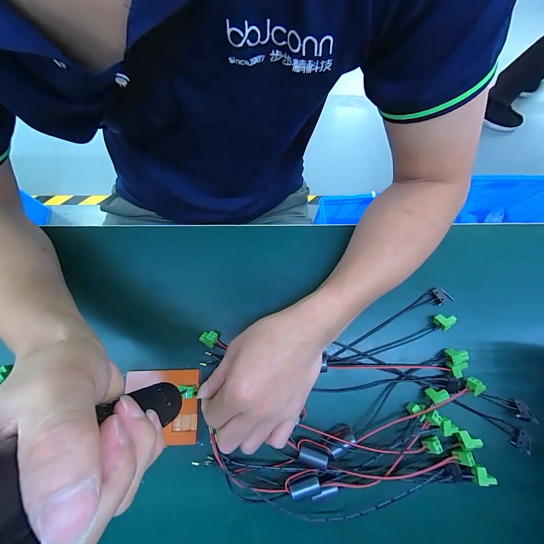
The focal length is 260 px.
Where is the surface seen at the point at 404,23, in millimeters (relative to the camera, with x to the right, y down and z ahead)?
(88, -165, 175)

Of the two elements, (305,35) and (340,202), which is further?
(340,202)

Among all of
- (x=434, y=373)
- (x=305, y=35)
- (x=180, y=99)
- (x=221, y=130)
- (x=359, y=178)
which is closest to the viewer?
(x=305, y=35)

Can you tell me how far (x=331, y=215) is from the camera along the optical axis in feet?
3.47

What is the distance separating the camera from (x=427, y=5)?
0.540 feet

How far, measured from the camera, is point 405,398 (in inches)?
11.65

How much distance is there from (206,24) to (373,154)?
2.952ft

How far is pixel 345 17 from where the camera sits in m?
0.17

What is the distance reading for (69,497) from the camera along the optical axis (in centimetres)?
9.2

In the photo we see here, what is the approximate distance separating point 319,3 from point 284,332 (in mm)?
238

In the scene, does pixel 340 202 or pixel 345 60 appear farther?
pixel 340 202

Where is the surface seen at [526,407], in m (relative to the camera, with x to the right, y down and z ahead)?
(0.277, 0.147, 0.286)

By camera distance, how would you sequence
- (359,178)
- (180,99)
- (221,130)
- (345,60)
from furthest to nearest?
(359,178) → (221,130) → (180,99) → (345,60)

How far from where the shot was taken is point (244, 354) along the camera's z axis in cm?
23.8

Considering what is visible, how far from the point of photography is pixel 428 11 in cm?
16.7

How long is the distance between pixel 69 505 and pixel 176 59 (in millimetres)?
258

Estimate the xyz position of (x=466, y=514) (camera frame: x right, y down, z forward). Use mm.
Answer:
(199, 248, 269)

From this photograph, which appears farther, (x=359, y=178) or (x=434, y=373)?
(x=359, y=178)

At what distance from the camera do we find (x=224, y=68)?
0.20m

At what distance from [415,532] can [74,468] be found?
33.4cm

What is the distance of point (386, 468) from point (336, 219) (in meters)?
0.93

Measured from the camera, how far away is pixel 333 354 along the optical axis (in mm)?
304

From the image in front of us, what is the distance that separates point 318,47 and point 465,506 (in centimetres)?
43.7
